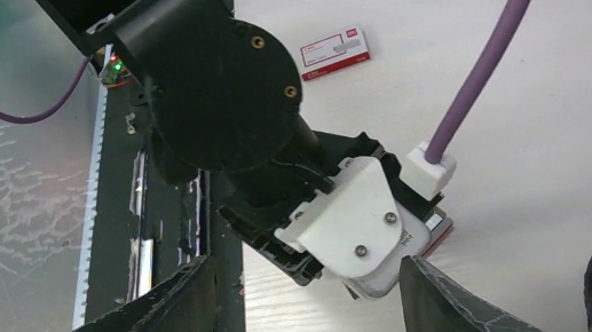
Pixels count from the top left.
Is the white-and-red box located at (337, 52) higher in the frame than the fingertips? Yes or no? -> yes
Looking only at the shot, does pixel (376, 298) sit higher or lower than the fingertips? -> lower
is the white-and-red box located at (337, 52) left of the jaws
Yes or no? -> no
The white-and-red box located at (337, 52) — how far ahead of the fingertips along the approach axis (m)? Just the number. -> 0.336
